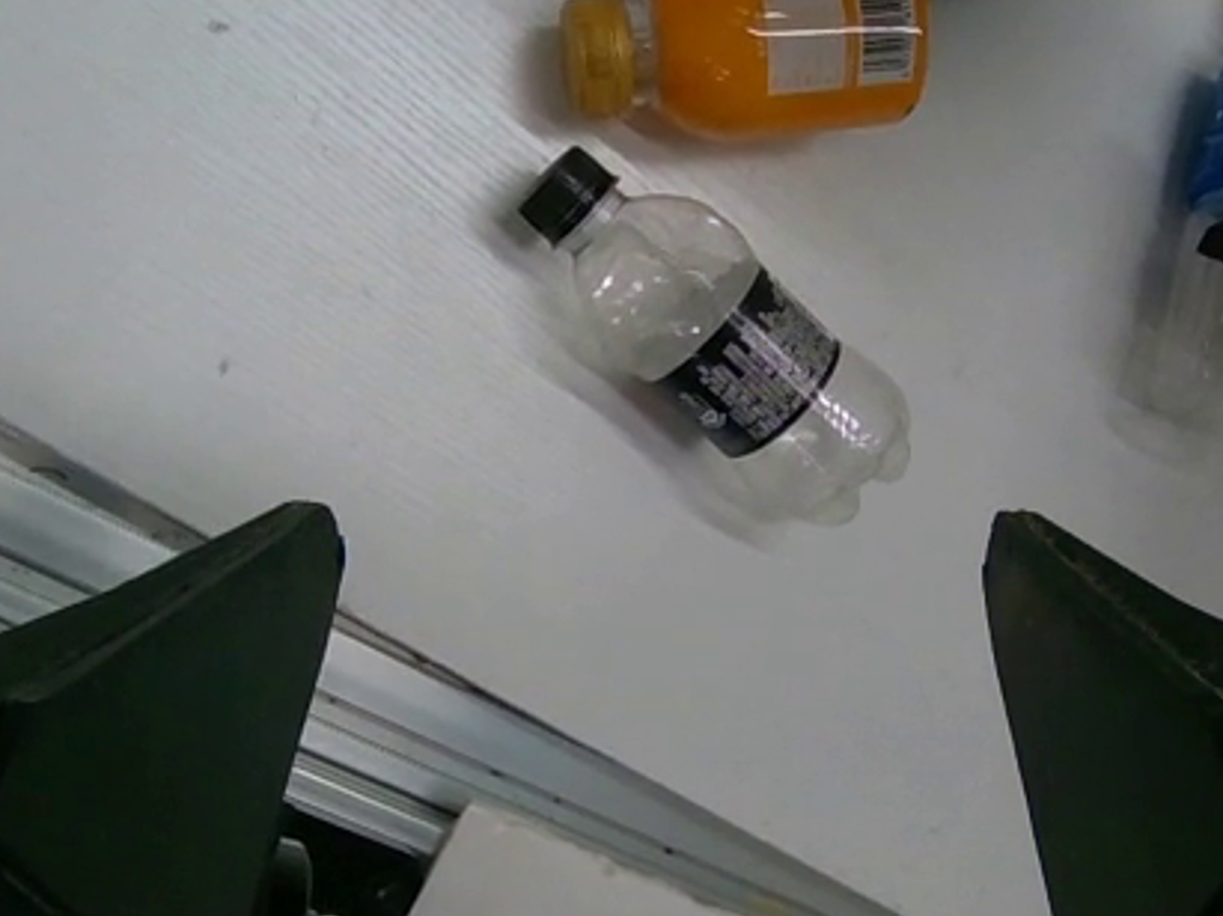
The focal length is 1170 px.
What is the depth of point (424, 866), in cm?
39.0
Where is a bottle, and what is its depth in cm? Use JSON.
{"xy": [691, 316], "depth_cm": 37.1}
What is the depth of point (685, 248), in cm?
37.2
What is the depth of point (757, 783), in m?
0.445
